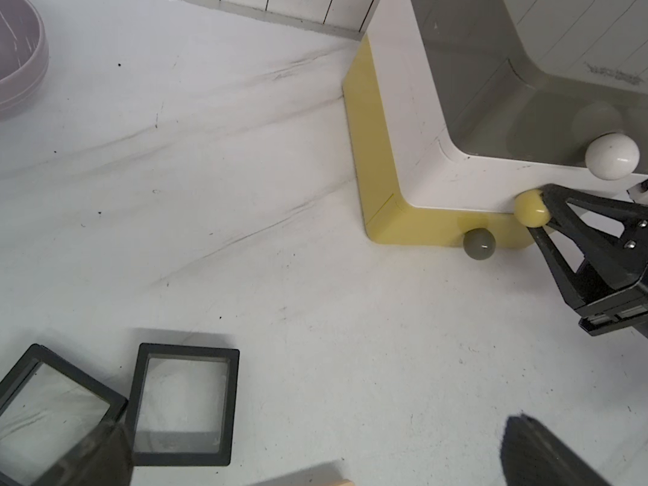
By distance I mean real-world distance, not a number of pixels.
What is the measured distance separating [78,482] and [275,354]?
0.250m

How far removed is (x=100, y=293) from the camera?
293mm

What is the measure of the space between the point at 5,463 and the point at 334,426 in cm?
21.4

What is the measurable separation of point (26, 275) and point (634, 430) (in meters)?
0.549

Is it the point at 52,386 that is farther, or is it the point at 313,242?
the point at 313,242

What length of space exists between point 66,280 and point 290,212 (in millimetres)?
186

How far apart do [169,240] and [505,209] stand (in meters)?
0.282

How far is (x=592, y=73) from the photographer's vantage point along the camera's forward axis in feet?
0.775

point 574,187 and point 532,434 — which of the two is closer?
point 532,434

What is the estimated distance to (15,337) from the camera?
0.873 feet

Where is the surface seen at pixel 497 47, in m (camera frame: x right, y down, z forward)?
(0.099, -0.106, 0.232)

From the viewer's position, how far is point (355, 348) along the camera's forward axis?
0.350 meters

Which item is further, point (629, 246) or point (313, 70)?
point (313, 70)

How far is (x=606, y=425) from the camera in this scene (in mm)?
413

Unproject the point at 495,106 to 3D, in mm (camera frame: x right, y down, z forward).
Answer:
(100, -76, 240)

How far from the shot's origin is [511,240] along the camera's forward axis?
1.384 ft

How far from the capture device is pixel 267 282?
0.342m

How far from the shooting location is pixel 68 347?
0.903 feet

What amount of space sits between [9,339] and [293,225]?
22.3 cm

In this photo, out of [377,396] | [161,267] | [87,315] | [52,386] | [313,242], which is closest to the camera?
[52,386]

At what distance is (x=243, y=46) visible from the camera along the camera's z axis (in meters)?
0.428

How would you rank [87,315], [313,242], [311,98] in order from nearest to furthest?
[87,315] → [313,242] → [311,98]

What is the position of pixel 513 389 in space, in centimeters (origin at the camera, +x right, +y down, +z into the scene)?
(17.1, 12.2, 39.1)
